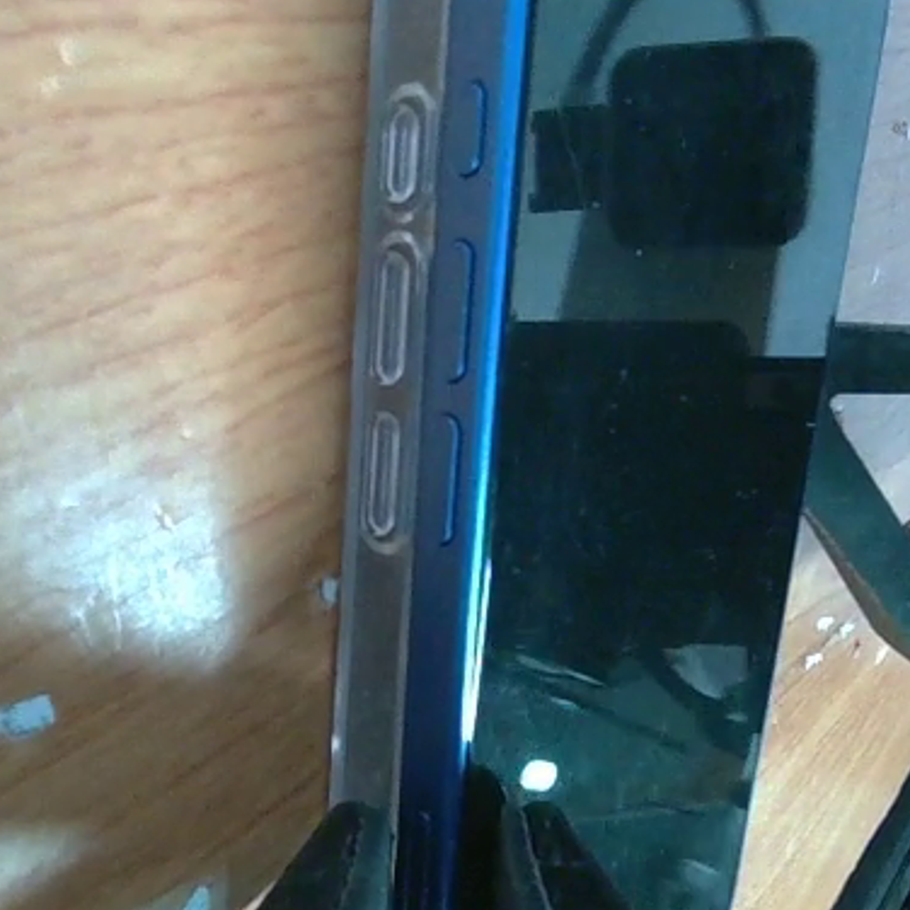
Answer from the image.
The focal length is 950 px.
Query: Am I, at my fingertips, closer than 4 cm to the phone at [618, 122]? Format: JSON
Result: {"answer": false}
